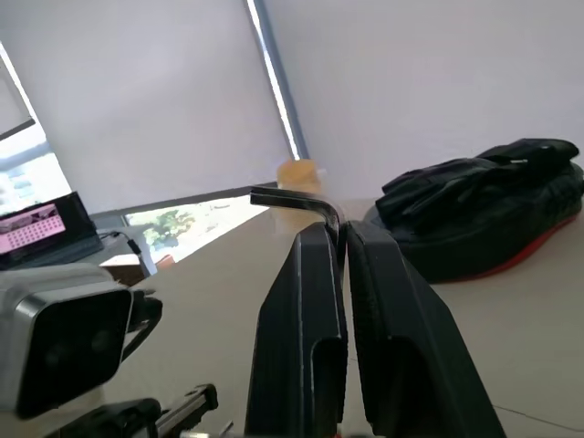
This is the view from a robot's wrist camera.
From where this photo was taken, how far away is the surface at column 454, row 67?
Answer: About 70.5 cm.
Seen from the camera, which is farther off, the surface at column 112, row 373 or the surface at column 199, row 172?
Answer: The surface at column 199, row 172, I'd say.
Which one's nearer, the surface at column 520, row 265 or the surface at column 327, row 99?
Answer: Going with the surface at column 520, row 265.
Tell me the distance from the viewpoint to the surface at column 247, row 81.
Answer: 103.3 cm from the camera.
